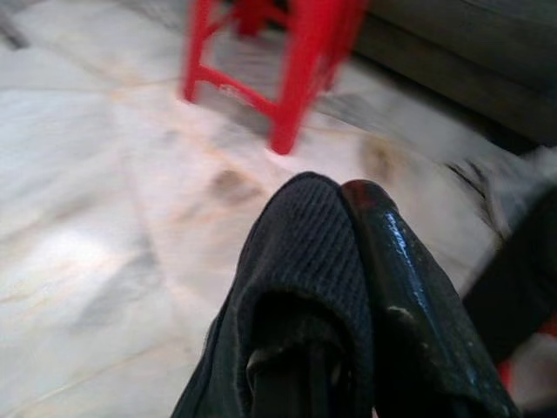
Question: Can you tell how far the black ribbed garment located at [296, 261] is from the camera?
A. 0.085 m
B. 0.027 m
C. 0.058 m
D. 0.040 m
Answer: C

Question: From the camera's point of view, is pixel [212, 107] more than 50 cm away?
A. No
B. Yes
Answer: B

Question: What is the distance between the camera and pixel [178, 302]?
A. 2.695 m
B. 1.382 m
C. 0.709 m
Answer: C

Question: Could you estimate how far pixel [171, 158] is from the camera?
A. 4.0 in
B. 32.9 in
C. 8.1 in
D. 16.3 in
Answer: B

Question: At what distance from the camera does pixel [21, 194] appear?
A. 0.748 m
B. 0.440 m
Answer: A

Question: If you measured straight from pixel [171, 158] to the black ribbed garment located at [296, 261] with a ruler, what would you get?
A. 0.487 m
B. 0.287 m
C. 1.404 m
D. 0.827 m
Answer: D

